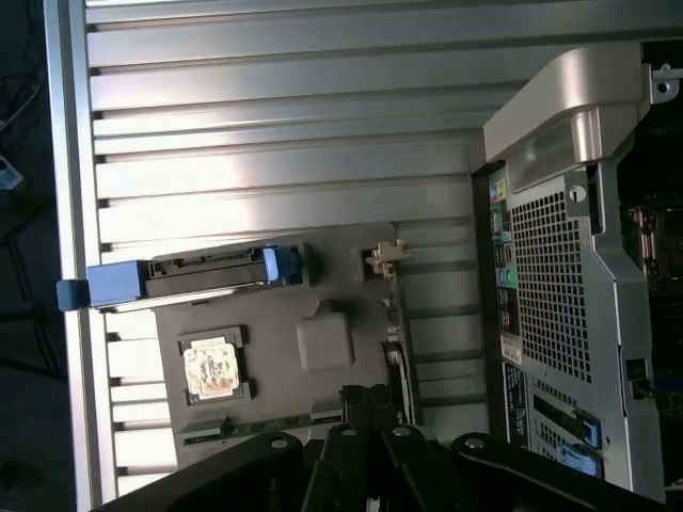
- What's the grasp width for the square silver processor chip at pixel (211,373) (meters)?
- Roughly 0.044 meters.
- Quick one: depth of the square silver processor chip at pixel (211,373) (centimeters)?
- 34.7 centimeters, roughly.
